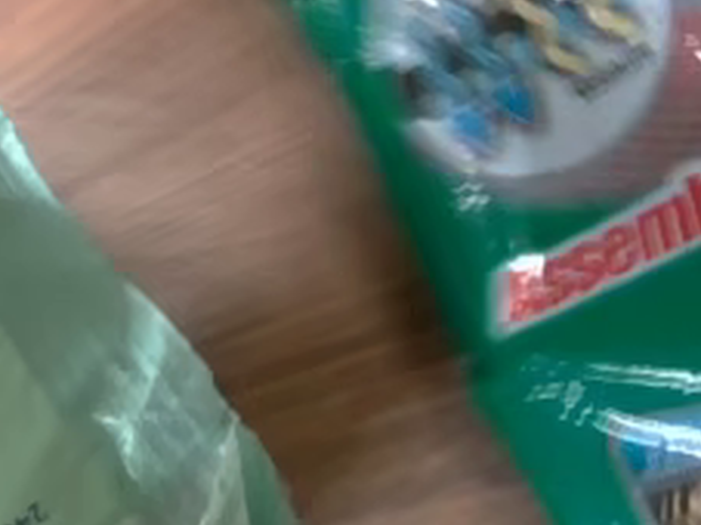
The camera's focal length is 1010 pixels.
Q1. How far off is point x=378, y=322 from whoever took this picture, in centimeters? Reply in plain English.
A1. The distance between the lens and point x=378, y=322 is 15.2 centimeters.

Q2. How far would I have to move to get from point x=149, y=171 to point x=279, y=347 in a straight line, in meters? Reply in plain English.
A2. The 3D distance between point x=149, y=171 and point x=279, y=347 comes to 0.035 meters.

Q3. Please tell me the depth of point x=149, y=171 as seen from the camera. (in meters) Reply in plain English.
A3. The distance from the camera to point x=149, y=171 is 0.159 meters.

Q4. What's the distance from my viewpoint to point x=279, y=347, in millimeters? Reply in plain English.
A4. From the lens, point x=279, y=347 is about 157 millimeters away.

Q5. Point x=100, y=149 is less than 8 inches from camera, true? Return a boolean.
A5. true

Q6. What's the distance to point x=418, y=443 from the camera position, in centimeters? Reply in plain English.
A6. The z-distance from the camera to point x=418, y=443 is 15.3 centimeters.

